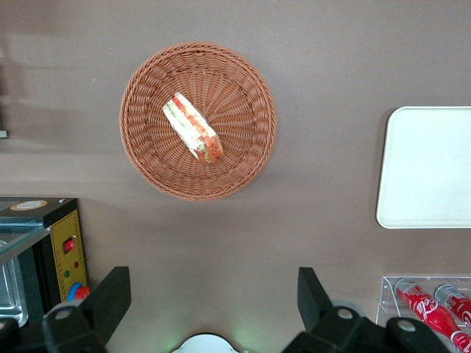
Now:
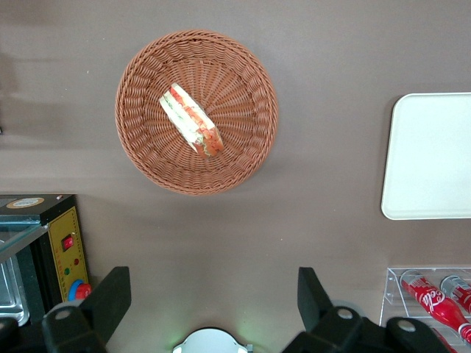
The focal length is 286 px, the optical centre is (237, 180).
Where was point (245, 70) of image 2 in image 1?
[246, 81]
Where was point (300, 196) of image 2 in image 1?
[298, 204]
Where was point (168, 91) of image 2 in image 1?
[171, 100]
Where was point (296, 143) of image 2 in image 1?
[295, 152]
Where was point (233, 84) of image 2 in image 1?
[234, 95]
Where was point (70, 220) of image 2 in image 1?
[71, 224]
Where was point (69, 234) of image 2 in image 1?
[70, 237]
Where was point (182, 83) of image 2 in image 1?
[185, 92]
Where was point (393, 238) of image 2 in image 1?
[388, 247]
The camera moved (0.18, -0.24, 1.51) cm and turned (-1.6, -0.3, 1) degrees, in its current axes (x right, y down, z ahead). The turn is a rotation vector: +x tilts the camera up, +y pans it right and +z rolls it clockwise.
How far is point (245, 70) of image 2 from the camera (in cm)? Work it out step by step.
Same point in image 1: (246, 81)
Lens distortion: small
With the camera's turn undone = (246, 81) rotated by (1.6, 0.3, -1) degrees = (246, 72)
Parallax in y = 72 − 70 = 2 px, too small to triangulate
Estimated depth ≈ 51.6 cm
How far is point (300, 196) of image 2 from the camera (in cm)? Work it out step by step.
Same point in image 1: (298, 204)
Lens distortion: small
With the camera's turn undone = (298, 204) rotated by (1.6, 0.3, -1) degrees = (300, 195)
Parallax in y = 195 − 196 = -1 px, too small to triangulate
Estimated depth ≈ 61.6 cm
